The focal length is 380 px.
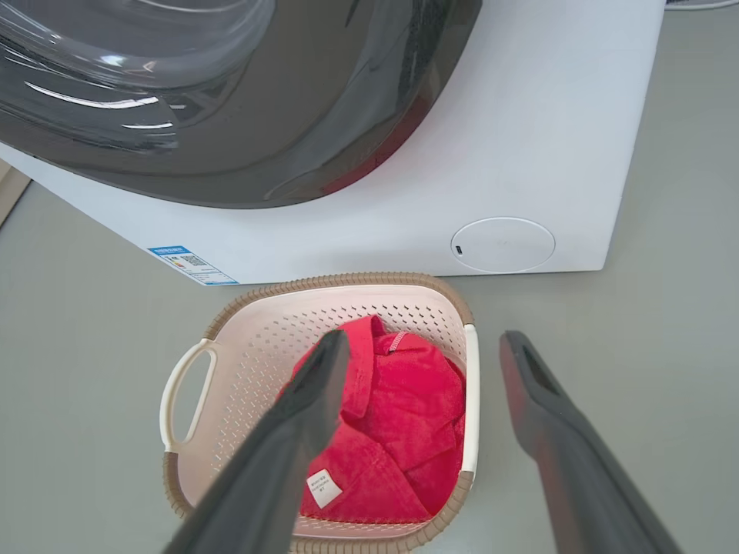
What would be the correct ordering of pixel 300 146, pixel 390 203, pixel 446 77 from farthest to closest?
pixel 390 203 → pixel 300 146 → pixel 446 77

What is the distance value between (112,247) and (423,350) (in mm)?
716

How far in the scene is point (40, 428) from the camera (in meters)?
0.70

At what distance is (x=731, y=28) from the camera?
47.6cm

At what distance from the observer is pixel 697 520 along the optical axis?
0.28 meters

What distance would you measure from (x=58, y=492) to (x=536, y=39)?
848mm

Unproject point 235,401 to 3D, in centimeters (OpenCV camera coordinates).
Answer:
(-14.4, 13.5, 42.4)

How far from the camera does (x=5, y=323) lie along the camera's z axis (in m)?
0.88

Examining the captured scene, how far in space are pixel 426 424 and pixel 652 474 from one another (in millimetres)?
210

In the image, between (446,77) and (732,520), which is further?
(732,520)

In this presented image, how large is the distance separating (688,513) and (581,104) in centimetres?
35.1

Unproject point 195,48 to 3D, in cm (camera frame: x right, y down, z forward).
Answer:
(-11.7, -15.5, 26.5)

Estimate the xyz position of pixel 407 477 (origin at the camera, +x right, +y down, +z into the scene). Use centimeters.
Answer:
(3.5, 18.8, 34.9)

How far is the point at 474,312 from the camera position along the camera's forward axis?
44.3cm

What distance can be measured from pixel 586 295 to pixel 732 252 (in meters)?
0.17

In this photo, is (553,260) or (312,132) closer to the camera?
(312,132)

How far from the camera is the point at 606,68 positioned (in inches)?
8.07

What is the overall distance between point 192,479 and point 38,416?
0.55 m

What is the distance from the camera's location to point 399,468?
1.151ft

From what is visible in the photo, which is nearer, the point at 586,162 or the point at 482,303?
the point at 586,162

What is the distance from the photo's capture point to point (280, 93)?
0.24 m

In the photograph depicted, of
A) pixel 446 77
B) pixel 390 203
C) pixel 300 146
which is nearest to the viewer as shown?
pixel 446 77

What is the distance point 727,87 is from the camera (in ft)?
1.48
